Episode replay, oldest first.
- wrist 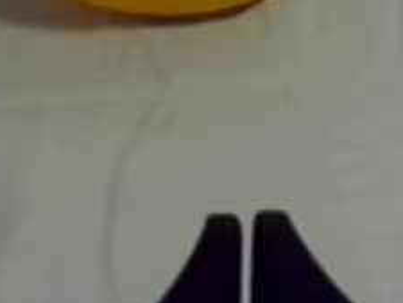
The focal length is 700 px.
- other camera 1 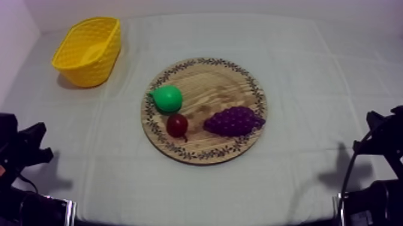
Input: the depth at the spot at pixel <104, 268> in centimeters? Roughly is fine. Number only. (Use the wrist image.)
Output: 31
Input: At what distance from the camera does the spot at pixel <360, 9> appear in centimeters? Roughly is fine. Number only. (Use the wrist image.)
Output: 40
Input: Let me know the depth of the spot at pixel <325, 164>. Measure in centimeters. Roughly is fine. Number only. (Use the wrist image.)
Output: 34
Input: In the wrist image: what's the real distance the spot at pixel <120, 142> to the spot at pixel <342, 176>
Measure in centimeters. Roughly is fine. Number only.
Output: 11
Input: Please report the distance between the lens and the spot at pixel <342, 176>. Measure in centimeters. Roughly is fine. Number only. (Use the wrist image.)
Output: 34
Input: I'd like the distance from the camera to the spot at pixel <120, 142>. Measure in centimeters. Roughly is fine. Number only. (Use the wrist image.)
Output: 35
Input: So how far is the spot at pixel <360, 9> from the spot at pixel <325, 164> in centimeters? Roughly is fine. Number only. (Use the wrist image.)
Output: 12
